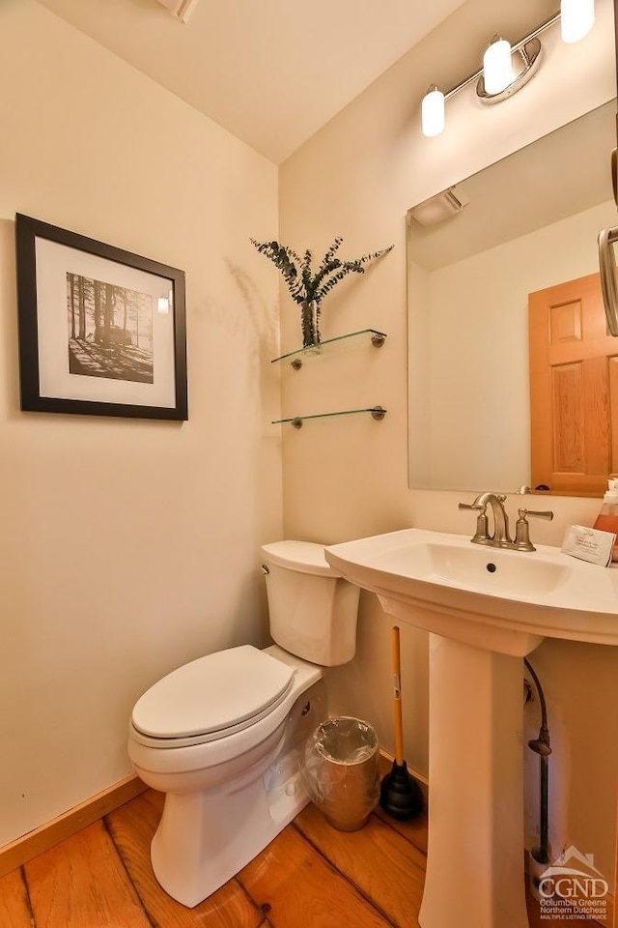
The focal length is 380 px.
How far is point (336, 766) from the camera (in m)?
1.10
